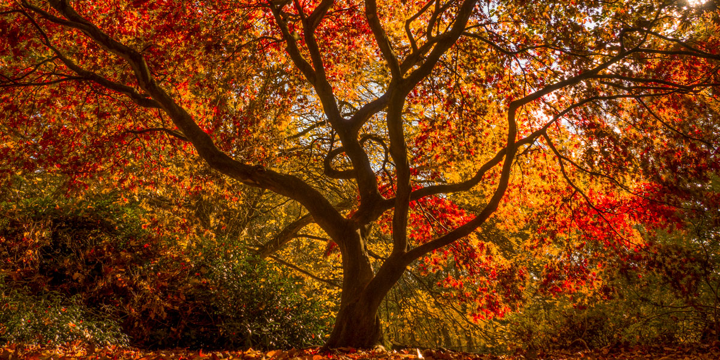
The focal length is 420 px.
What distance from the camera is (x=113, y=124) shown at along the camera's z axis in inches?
316

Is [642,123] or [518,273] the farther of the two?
[518,273]

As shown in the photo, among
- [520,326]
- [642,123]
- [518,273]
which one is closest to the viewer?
[642,123]

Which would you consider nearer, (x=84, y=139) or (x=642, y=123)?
(x=642, y=123)

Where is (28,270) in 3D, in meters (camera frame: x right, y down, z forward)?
(-5.45, 1.49, 6.84)

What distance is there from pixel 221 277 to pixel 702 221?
31.3 ft

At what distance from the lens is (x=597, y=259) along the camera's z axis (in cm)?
810

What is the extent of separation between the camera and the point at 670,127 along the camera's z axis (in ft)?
18.4

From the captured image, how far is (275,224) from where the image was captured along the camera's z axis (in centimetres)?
1423

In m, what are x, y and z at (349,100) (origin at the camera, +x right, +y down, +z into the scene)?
(-0.26, -1.95, 10.20)

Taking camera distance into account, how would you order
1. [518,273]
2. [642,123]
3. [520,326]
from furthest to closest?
[520,326] > [518,273] > [642,123]

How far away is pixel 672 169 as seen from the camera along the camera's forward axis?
20.7ft

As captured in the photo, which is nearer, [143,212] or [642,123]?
[642,123]

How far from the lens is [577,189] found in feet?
19.4

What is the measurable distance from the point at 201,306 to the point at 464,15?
21.6 ft

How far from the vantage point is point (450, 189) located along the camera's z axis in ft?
19.2

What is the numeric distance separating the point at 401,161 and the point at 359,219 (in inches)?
43.3

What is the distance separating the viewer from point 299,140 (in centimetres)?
1127

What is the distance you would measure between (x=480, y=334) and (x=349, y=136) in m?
7.84

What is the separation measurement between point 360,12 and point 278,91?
2247mm

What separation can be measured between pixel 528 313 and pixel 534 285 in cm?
299

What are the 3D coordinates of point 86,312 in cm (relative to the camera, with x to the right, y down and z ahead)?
(-447, 216, 680)

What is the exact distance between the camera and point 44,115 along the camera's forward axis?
8.25 meters
